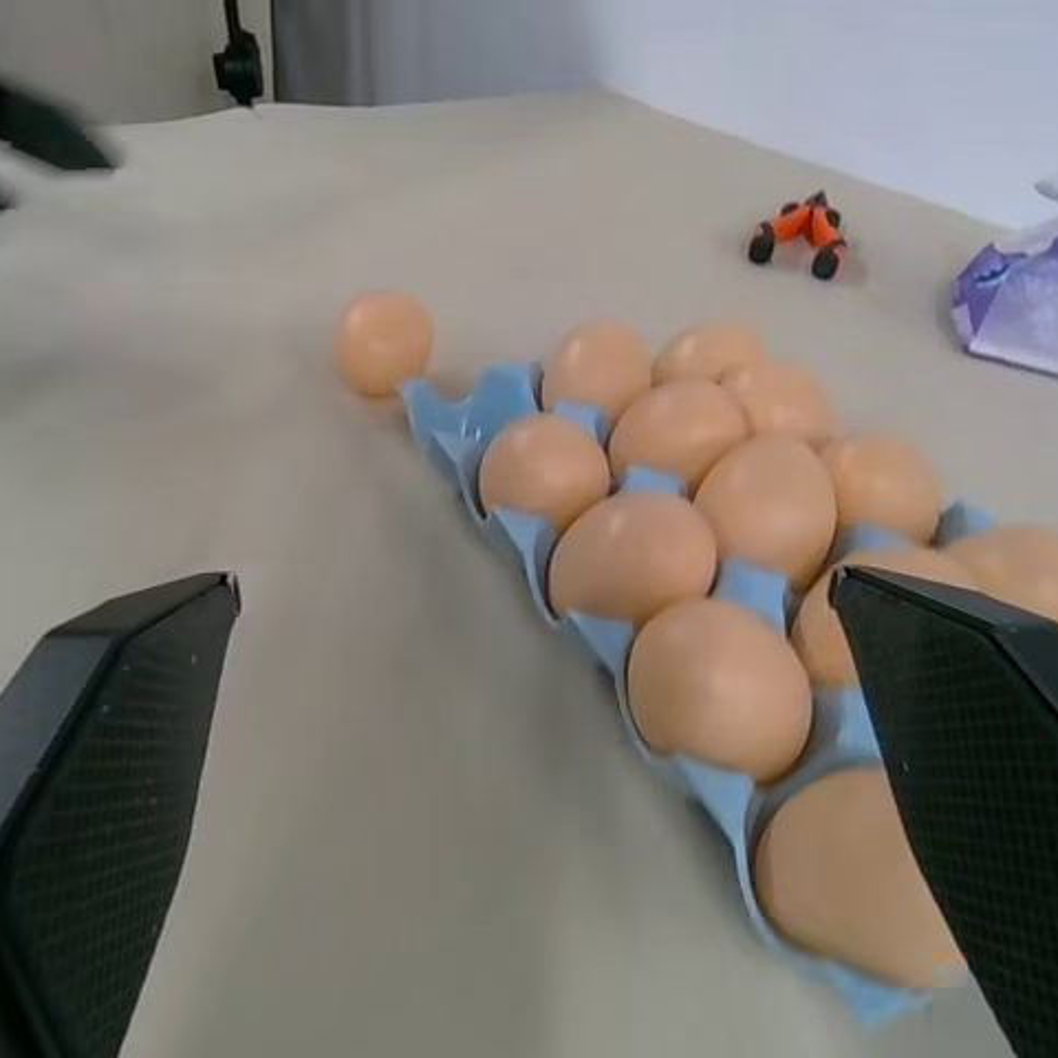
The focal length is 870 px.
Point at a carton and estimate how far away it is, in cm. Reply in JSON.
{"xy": [466, 417], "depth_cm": 31.8}
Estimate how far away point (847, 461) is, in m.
0.271
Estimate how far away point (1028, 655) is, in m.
0.071
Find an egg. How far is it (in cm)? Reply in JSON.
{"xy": [382, 342], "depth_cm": 34.1}
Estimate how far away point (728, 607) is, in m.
0.219
